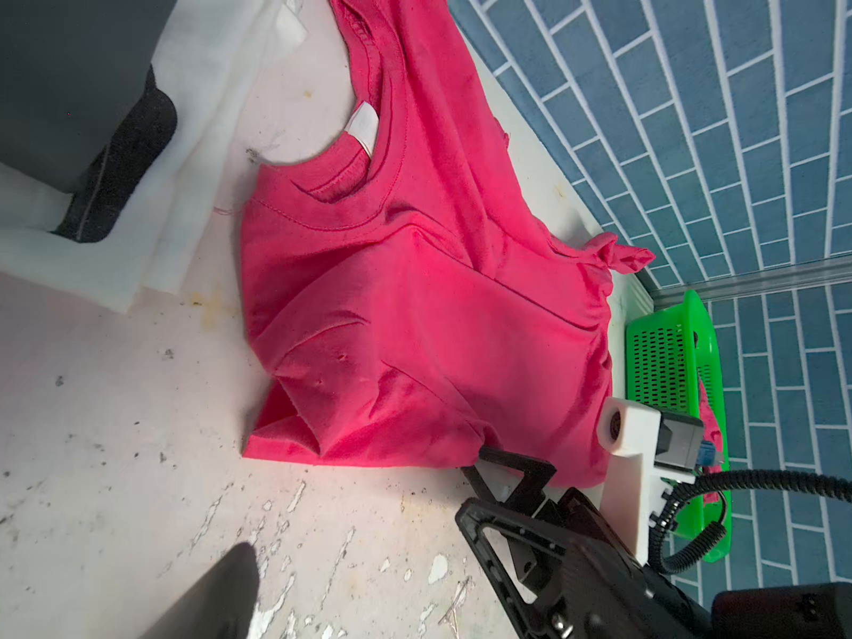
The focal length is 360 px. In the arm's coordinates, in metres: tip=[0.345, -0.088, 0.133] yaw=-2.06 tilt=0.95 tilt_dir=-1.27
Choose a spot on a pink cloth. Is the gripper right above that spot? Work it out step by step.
Pink cloth: pixel (427, 318)
Going straight down, the gripper lands at: (233, 485)
Error right in the image: about 0.133 m
Error up in the image: about 0.099 m
Image right, in the arm's axes = (cos(yaw), sin(yaw)) = (cos(-2.06), sin(-2.06)) = (-0.470, -0.883)
Image up, in the arm's axes = (-sin(yaw), cos(yaw)) = (0.883, -0.470)
Move = error right * image right + error up * image up = 0.133 * (-0.470, -0.883) + 0.099 * (0.883, -0.470) = (0.025, -0.164) m
Goal = tip + move = (0.345, -0.088) + (0.025, -0.164) = (0.370, -0.252) m
Length of the move = sqrt(0.025^2 + (-0.164)^2) = 0.166 m
Lined up (within 0.02 m)? 0.166 >= 0.02, so no
